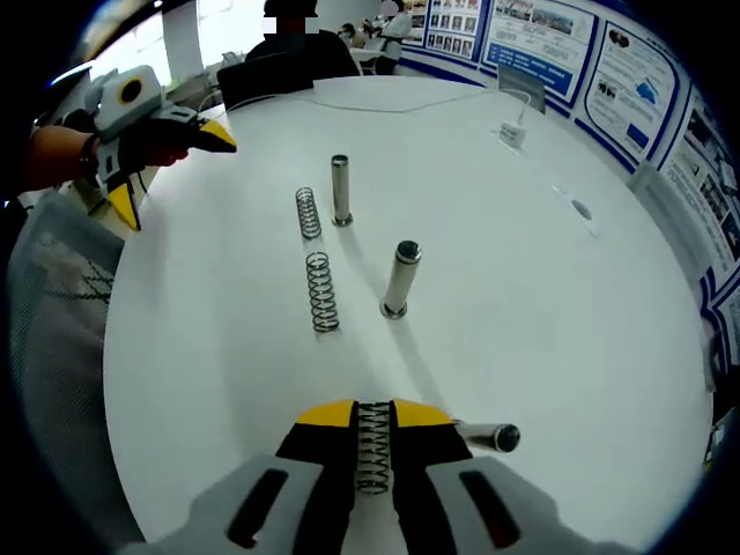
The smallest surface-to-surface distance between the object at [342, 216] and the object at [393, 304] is 74 mm.
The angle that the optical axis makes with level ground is 57°.
